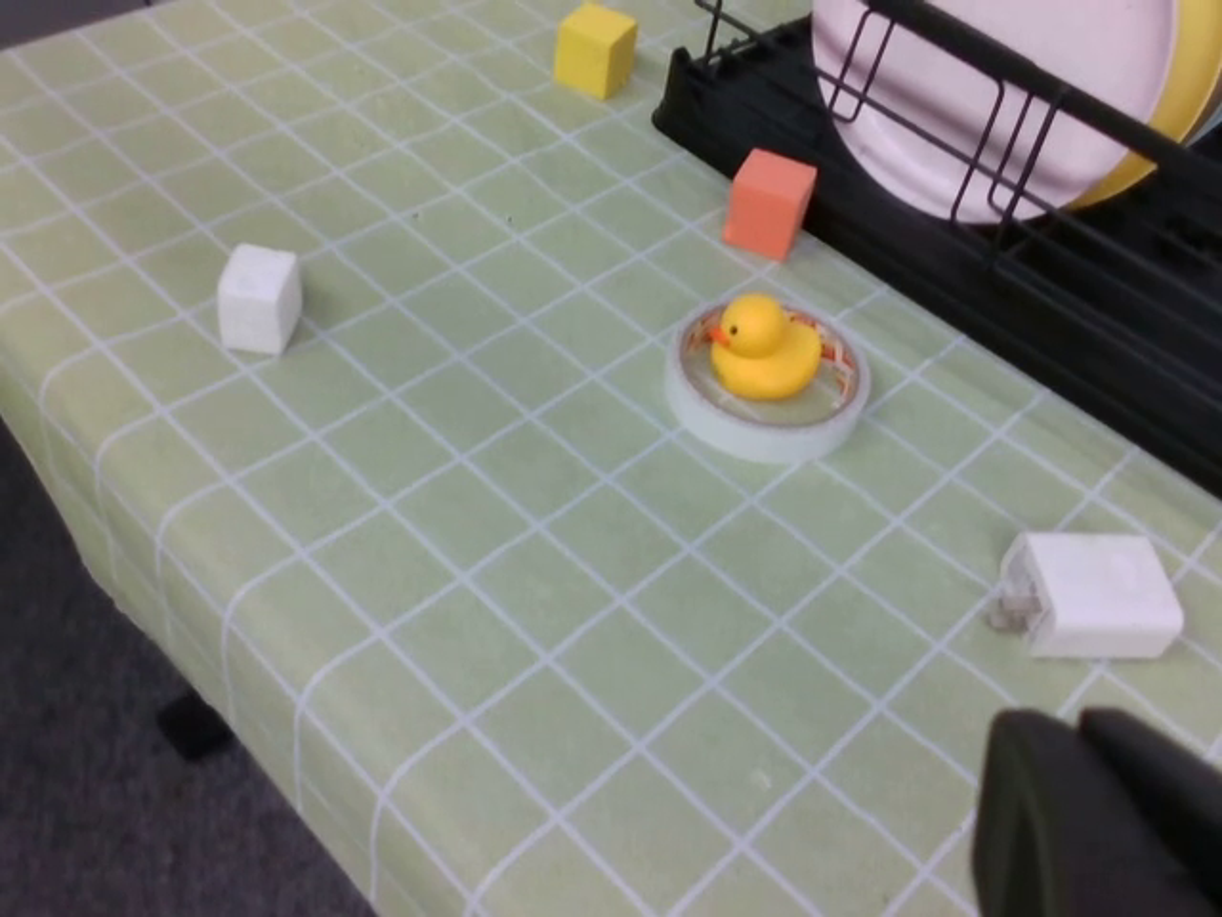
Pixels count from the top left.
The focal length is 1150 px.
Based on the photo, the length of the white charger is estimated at 6.8 centimeters.
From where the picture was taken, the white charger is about 44.2 centimeters away.
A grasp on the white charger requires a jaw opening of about 4.8 centimeters.
